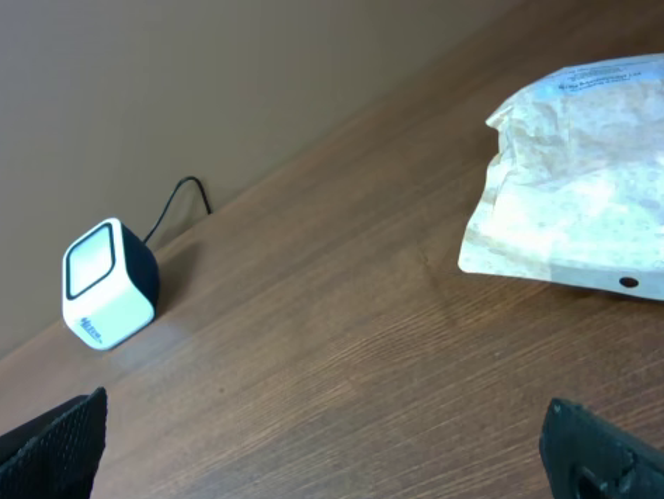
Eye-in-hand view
Input: Is the white pouch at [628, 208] on the gripper's right or left side?
Output: right
Input: How far is the white pouch from where the picture was taken? Roughly is fine.
Output: ~0.22 m
